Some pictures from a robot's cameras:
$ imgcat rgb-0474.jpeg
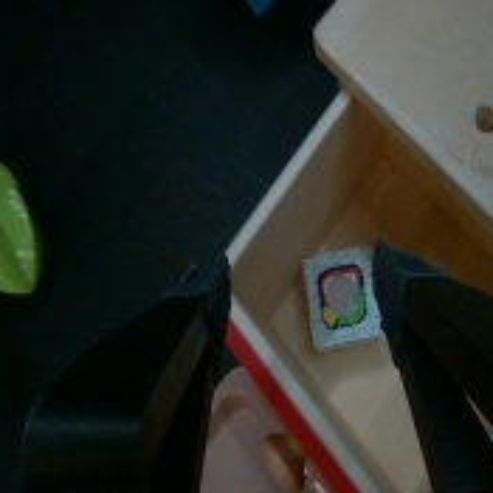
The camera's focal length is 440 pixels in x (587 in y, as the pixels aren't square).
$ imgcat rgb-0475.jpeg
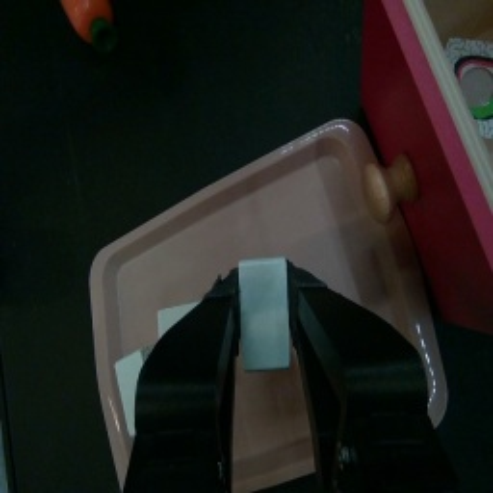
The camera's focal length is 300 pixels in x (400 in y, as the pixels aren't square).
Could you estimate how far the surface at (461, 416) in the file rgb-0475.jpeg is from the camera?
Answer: 159 mm
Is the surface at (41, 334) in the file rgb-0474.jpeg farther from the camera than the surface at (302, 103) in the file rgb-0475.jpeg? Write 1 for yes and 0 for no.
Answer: 1
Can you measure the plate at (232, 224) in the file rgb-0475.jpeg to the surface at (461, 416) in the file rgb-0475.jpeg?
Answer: 156 mm
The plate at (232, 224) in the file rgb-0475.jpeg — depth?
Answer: 209 mm
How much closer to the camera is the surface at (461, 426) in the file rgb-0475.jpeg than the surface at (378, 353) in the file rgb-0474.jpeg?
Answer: 79 mm
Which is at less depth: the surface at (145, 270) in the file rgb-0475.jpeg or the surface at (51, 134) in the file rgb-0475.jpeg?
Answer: The surface at (145, 270) in the file rgb-0475.jpeg
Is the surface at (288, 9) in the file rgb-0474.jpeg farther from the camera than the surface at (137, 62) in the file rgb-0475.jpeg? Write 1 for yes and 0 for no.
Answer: 1
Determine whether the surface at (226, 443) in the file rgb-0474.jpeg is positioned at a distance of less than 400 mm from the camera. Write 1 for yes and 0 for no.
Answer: 1
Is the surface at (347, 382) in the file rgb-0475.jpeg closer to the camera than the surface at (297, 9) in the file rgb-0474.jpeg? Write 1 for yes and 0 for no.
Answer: 1
